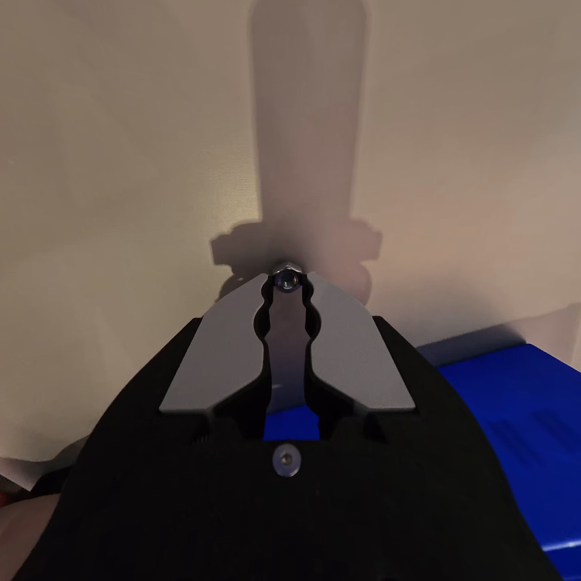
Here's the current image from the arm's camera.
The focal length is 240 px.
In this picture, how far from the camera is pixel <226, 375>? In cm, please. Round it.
7 cm.
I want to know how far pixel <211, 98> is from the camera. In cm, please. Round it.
11 cm.
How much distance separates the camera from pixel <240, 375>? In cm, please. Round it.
7 cm.
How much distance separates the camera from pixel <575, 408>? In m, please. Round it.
0.14 m.
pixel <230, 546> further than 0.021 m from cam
Yes.
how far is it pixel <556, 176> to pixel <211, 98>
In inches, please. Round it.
7 in.
